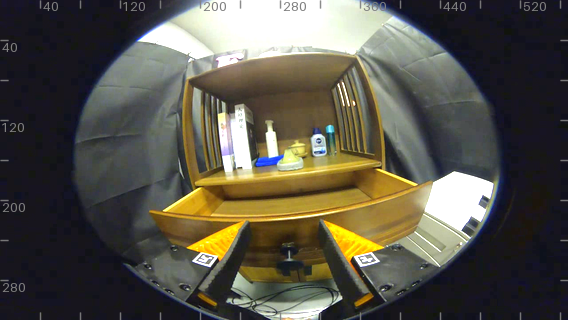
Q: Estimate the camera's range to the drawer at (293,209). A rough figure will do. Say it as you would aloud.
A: Thirty-nine centimetres
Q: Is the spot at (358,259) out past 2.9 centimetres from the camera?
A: Yes
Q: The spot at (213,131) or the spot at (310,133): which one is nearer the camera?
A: The spot at (213,131)
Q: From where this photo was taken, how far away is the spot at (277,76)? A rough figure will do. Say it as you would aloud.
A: Forty-four centimetres
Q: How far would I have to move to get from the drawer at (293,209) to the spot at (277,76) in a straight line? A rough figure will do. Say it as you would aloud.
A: Fifty-two centimetres
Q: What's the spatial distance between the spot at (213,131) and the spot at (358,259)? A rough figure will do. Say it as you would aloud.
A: Fifty-nine centimetres
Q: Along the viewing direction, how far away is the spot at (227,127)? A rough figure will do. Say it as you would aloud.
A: Forty-seven centimetres
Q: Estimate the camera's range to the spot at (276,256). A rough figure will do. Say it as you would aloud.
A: Sixteen centimetres
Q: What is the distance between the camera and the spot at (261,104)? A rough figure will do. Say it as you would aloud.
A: Sixty-four centimetres
